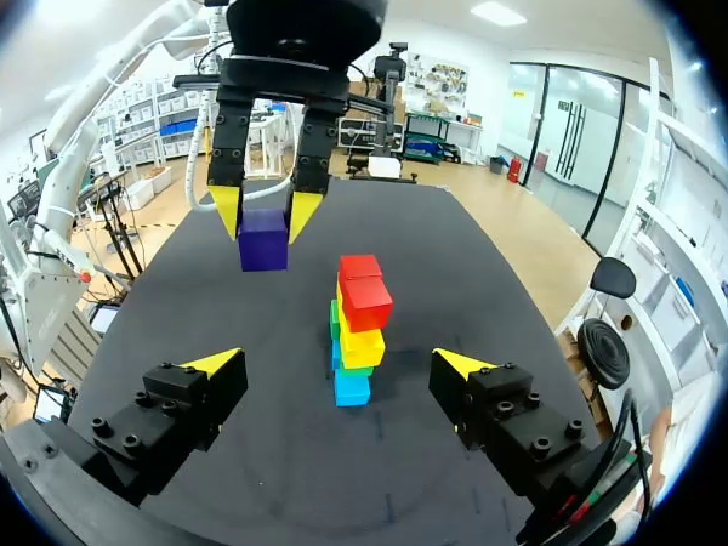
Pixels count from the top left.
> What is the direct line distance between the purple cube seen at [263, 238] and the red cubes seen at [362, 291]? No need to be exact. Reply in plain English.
It comes to 8 cm.
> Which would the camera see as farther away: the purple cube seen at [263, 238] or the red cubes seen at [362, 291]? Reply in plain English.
The red cubes is further.
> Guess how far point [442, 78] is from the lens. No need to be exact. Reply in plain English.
Estimated at 331 cm.
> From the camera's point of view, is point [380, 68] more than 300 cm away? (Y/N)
N
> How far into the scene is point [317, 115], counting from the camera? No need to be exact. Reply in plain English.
14 cm from the camera.
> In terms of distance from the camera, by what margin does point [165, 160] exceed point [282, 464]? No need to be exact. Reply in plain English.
By about 298 cm.
